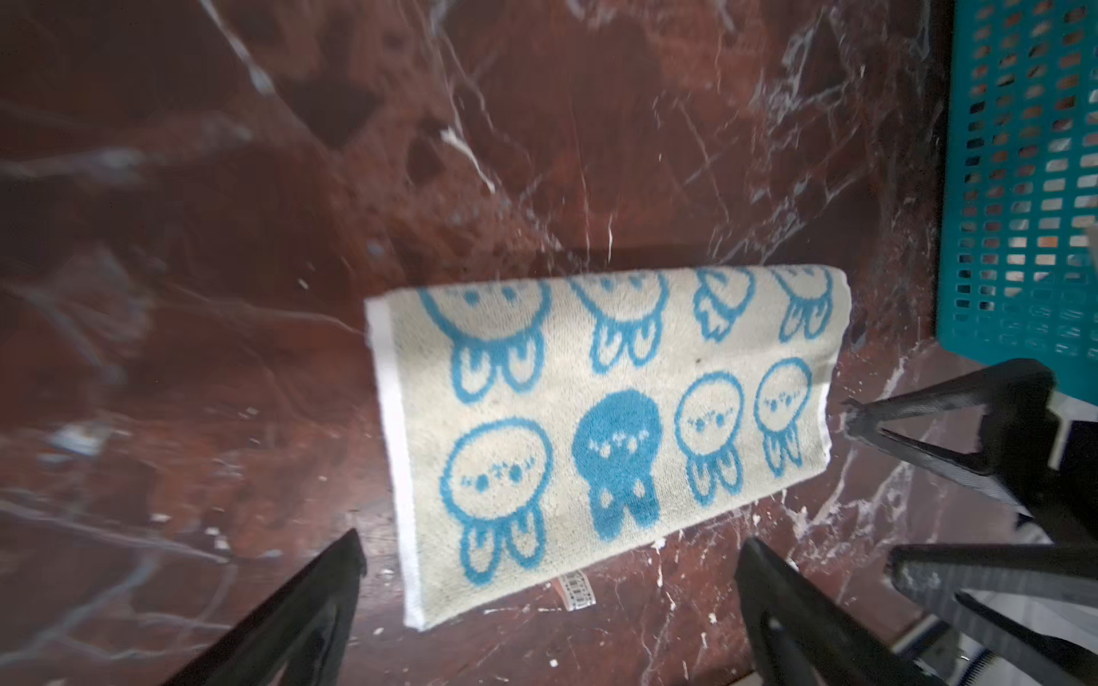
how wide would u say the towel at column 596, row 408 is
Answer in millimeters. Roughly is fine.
About 125 millimeters.

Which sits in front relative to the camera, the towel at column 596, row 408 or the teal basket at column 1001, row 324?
The towel.

